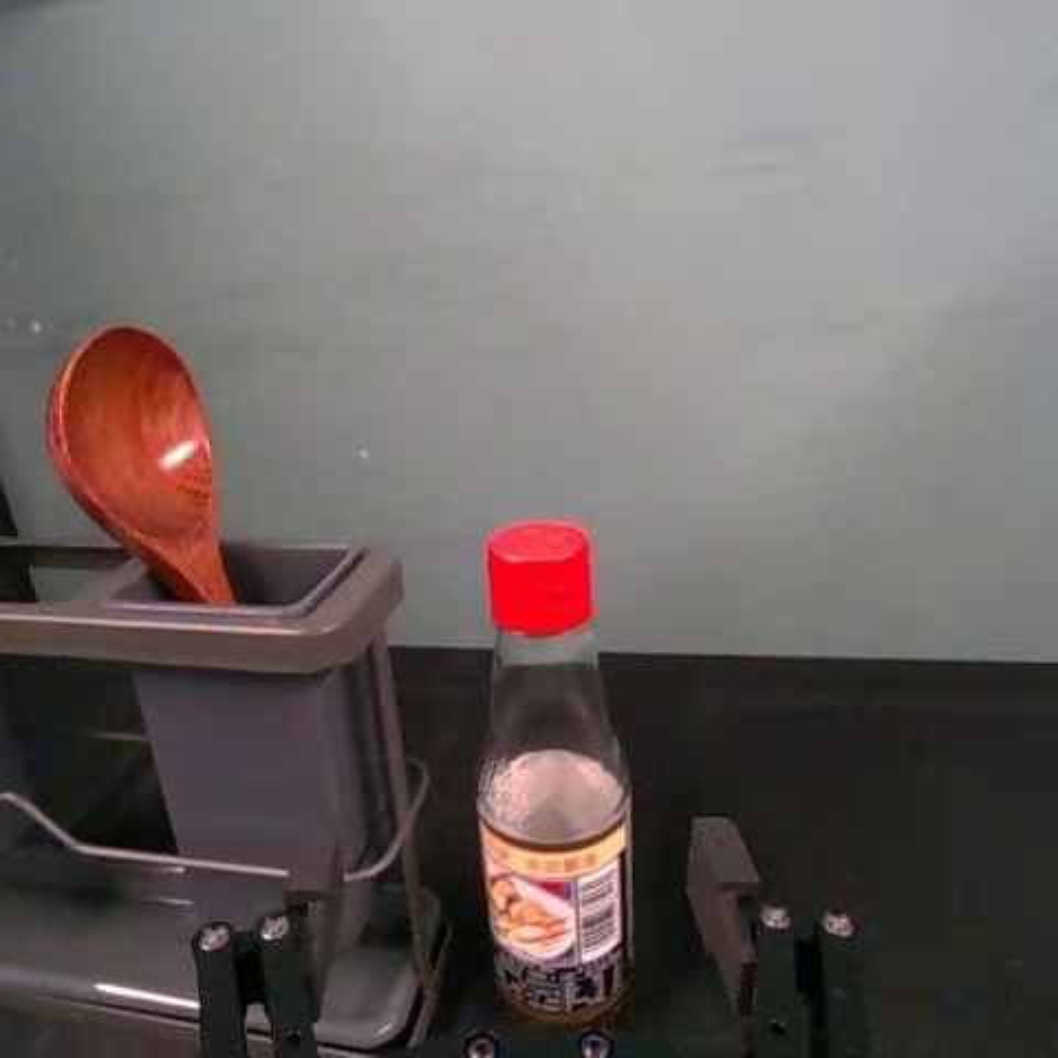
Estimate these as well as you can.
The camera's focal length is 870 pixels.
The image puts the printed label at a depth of 0.251 metres.
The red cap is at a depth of 0.230 metres.
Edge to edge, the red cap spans 0.029 metres.
